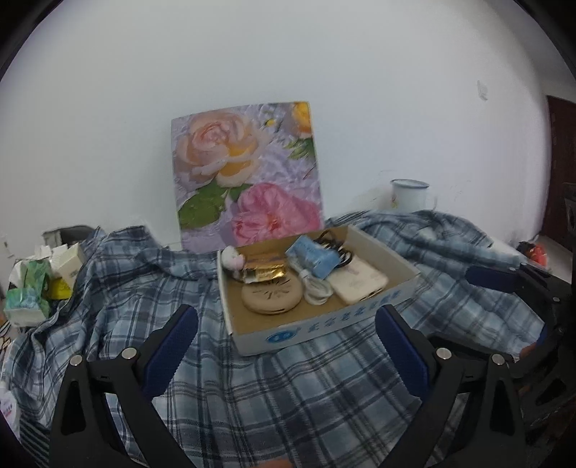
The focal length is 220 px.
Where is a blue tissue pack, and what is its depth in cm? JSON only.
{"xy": [316, 259], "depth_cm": 29.3}
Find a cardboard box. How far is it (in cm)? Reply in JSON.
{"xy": [256, 333], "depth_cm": 19.3}
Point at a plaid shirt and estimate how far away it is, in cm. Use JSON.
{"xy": [328, 400], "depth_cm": 15.7}
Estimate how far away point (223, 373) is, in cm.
18.7
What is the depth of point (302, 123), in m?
0.42
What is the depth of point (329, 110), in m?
0.48
